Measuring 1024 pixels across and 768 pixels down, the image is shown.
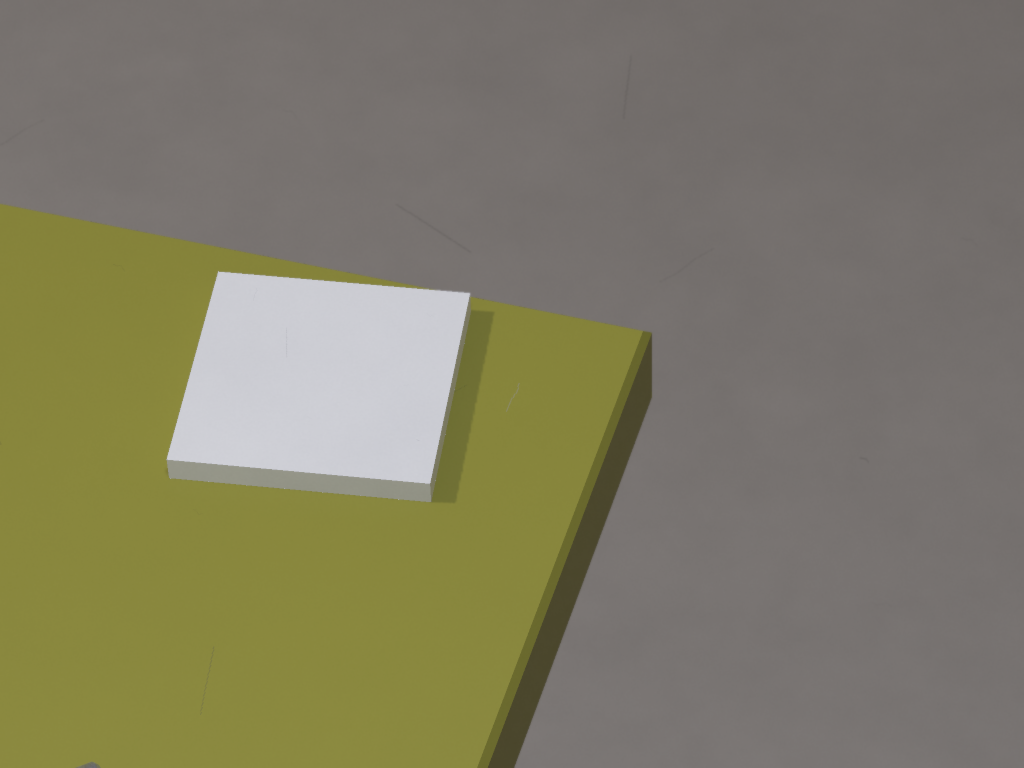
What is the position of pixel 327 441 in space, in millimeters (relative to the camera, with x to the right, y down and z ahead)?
(-48, 15, 988)

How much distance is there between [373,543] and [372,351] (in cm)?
6.2

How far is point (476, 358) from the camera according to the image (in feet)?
3.338

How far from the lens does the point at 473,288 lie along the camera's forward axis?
75.94 inches

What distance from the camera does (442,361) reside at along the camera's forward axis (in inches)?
39.64

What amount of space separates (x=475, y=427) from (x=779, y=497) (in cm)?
84.0

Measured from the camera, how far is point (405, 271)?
193.8 centimetres

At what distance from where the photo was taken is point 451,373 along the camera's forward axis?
1.004 metres

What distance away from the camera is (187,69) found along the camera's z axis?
2047 mm

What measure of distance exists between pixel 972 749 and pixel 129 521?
81.2 cm

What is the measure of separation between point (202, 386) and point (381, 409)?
48mm

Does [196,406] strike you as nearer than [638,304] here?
Yes

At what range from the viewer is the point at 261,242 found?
1.955m

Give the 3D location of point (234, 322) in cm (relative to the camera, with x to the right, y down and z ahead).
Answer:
(-7.4, -1.6, 101.9)

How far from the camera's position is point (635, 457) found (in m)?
1.847

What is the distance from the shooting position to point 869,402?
1869mm

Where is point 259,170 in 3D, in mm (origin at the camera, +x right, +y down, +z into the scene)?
(-132, -112, 1992)

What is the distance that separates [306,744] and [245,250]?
3.404 feet

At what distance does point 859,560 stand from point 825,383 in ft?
0.379

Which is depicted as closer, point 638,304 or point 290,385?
point 290,385
